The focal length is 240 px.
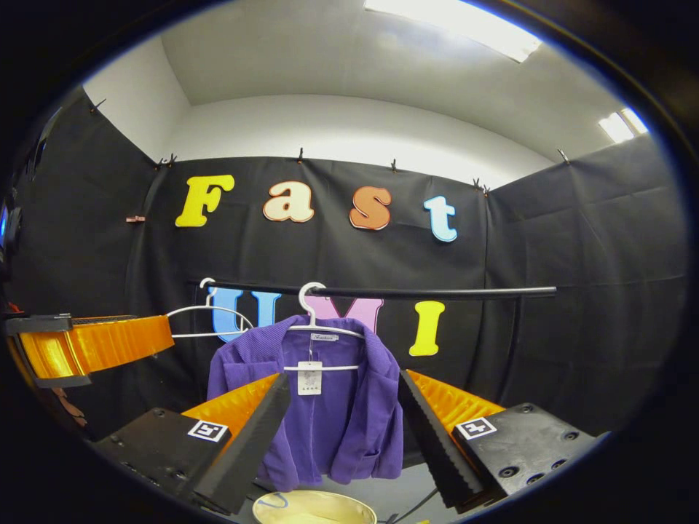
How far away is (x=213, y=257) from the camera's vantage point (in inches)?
35.39

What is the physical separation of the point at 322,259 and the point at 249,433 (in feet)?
3.084

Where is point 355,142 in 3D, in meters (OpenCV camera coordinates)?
(0.058, -1.096, 1.642)

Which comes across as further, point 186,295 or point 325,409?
point 186,295

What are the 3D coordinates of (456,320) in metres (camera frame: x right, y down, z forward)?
(0.539, 0.327, 1.037)

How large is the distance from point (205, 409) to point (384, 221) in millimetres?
1100

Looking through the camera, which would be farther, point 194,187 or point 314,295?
point 194,187

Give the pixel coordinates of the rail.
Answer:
[427, 293]

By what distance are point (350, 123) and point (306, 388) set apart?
6.968 ft

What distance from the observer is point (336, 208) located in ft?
3.525

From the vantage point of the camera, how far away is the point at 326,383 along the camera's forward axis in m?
0.432

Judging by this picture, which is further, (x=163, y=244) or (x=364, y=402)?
(x=163, y=244)

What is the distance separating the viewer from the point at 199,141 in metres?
1.379

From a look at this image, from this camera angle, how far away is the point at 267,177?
1.044 meters

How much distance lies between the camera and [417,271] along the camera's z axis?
3.514 ft

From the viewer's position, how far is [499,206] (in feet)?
4.081

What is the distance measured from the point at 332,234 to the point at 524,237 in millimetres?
1067

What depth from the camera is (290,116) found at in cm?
161.5

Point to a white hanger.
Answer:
(313, 326)
